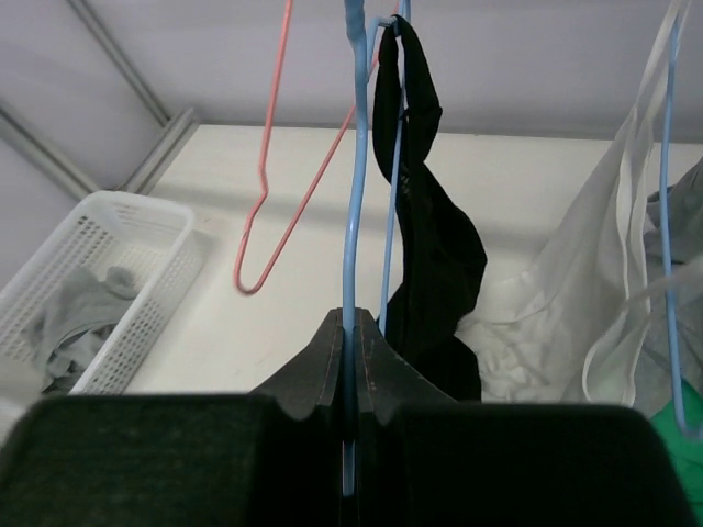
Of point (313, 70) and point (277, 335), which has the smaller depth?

Point (277, 335).

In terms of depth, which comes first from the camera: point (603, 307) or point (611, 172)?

Point (603, 307).

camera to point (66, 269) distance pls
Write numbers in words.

Seventy-two centimetres.

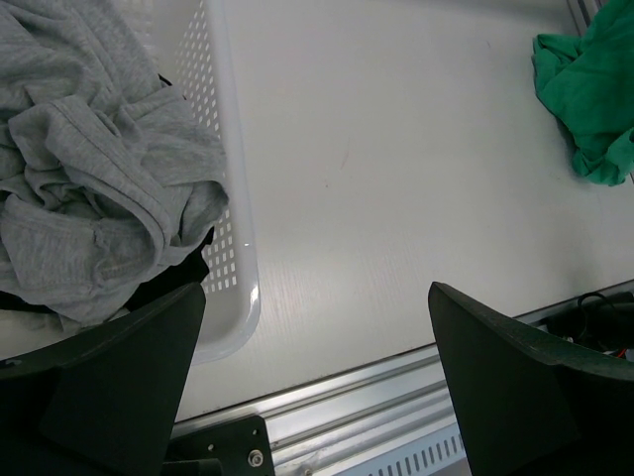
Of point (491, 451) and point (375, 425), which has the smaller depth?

Point (491, 451).

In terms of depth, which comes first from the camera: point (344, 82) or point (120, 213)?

Point (120, 213).

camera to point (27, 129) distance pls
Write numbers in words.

Twenty-one centimetres.

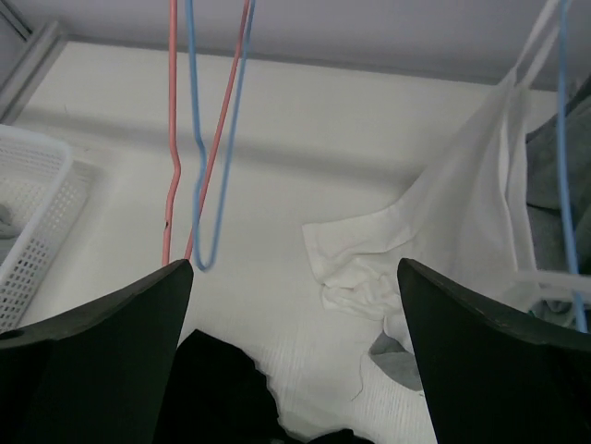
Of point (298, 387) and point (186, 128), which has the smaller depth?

Point (298, 387).

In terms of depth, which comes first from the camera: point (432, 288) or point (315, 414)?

Point (432, 288).

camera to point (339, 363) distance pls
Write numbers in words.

Forty-seven centimetres.

